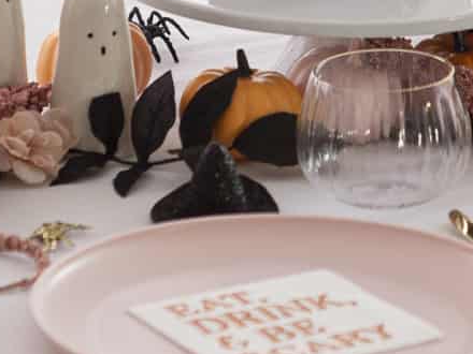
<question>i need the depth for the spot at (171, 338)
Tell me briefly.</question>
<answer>Somewhere near 1.64 metres.</answer>
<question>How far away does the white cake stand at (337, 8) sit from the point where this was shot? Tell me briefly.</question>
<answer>About 1.86 metres.</answer>
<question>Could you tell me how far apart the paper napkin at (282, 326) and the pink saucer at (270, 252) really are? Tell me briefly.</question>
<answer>0.10 metres</answer>
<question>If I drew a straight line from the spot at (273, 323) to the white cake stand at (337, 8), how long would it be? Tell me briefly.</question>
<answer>~0.26 metres</answer>
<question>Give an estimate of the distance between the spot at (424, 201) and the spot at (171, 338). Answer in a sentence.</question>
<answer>I'd say 0.23 metres.</answer>
